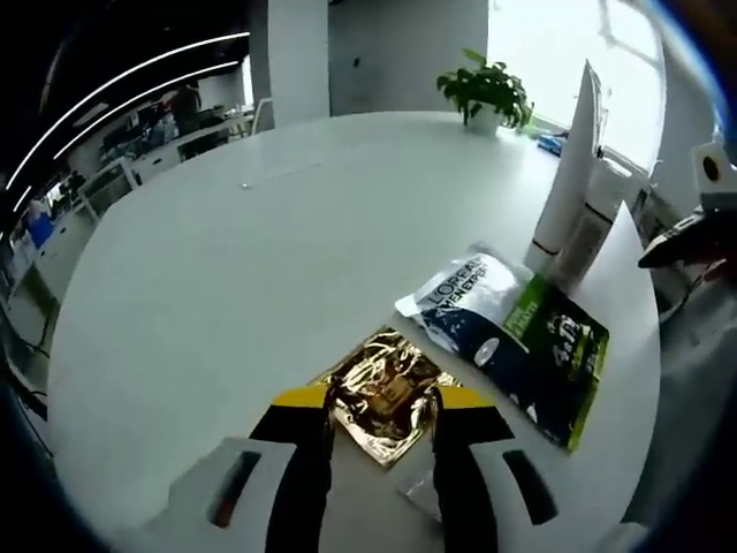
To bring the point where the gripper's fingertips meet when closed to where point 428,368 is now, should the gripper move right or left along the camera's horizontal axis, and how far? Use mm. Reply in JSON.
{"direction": "right", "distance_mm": 35}

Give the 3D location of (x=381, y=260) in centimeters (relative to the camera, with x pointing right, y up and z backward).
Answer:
(0.7, 1.2, -20.1)

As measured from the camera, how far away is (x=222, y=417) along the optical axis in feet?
0.341

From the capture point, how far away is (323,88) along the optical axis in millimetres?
2175

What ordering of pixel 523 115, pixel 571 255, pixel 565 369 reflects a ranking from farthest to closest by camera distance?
1. pixel 523 115
2. pixel 571 255
3. pixel 565 369

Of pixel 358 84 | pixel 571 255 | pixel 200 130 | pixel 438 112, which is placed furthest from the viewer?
pixel 358 84

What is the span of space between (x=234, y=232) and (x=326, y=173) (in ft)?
0.590

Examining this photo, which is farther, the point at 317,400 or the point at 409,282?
the point at 409,282

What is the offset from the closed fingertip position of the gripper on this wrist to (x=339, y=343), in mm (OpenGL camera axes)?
(-19, 8, -21)

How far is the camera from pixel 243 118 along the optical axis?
6.085 ft

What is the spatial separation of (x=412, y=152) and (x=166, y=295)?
47.5cm

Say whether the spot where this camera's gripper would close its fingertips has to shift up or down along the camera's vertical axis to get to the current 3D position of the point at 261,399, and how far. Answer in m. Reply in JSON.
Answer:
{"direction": "down", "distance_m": 0.020}

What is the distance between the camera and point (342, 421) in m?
0.110

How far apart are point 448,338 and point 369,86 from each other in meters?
3.304

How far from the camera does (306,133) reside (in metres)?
0.639

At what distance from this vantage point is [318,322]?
0.157m

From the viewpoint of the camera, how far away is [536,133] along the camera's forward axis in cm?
99.7

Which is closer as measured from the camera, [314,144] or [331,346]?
[331,346]

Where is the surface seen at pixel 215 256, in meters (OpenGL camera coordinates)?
(-0.159, 0.019, -0.208)

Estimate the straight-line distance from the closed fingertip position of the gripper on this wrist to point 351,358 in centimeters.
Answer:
1.7

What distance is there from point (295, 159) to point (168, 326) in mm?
387

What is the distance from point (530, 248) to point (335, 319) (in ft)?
0.561

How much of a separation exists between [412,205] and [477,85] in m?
0.788

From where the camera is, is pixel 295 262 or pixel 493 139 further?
pixel 493 139

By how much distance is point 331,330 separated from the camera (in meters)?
0.152

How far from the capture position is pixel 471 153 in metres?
0.477

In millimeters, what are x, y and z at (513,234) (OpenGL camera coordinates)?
(154, 45, -235)
